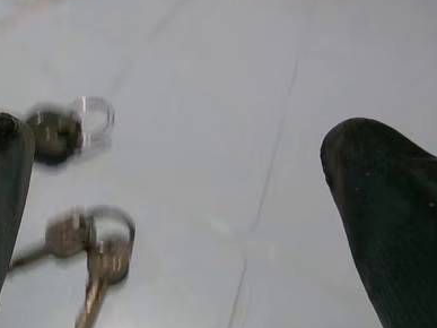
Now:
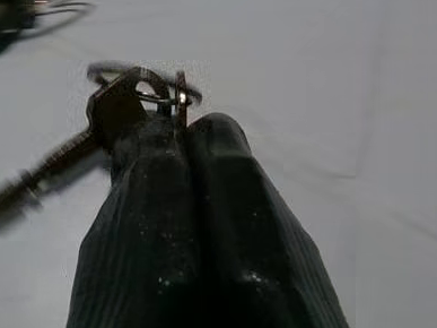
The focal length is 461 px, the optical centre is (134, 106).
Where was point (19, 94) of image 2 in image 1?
[74, 188]
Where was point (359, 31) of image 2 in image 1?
[262, 159]
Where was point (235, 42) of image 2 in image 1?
[191, 164]
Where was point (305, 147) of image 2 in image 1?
[224, 220]
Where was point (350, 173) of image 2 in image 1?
[247, 233]
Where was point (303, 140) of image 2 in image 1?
[224, 216]
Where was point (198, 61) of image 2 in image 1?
[169, 173]
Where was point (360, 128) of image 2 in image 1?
[256, 211]
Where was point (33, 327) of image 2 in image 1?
[85, 296]
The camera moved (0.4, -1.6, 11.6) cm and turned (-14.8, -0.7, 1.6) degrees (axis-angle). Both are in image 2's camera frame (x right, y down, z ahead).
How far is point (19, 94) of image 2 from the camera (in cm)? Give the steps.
Same point in image 1: (74, 188)
Lens distortion: small
Corrected for the turn = (74, 188) rotated by (14.8, 0.7, -1.6) degrees = (81, 70)
Shift in x = 81 − 19 = 62 px
Pixels from centre = 81 − 134 = -53 px
Depth = (focal length × move right − pixels from centre × move ahead) / shift = (461 × 0.4 − (-53) × 11.6) / 62 = (184.4 − (-614.8)) / 62 = 799.2 / 62 = 12.9 cm
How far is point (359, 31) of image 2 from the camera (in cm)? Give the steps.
Same point in image 1: (262, 159)
Lens distortion: small
Corrected for the turn = (262, 159) rotated by (14.8, 0.7, -1.6) degrees = (269, 35)
Shift in x = 269 − 359 = -90 px
Pixels from centre = 269 − 134 = 135 px
Depth = (focal length × move right − pixels from centre × move ahead) / shift = (461 × 0.4 − 135 × 11.6) / (-90) = (184.4 − 1566) / (-90) = -1381.6 / (-90) = 15.4 cm
